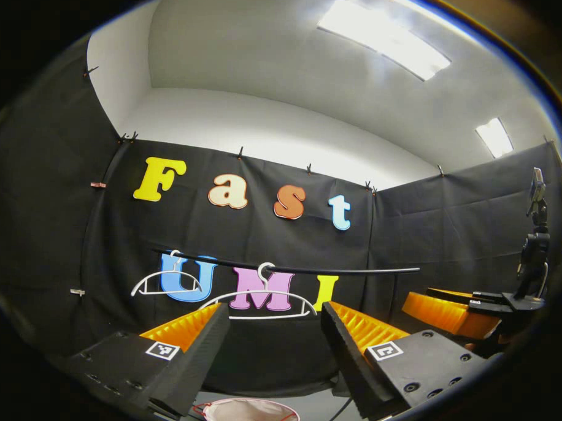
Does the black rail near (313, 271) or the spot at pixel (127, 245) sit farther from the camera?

the spot at pixel (127, 245)

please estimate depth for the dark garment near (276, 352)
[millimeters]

869mm

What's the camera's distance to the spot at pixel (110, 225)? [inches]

33.0in

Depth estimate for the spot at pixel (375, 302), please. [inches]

40.9in

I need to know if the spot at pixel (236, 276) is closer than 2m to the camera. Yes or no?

yes

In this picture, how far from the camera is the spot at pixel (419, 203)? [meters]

0.971m

